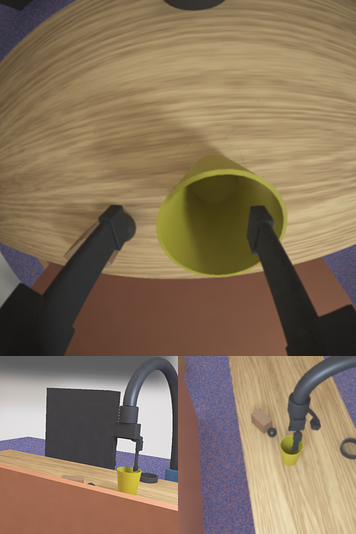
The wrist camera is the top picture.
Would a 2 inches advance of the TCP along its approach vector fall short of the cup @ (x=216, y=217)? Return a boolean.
True
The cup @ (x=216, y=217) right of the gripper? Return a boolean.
True
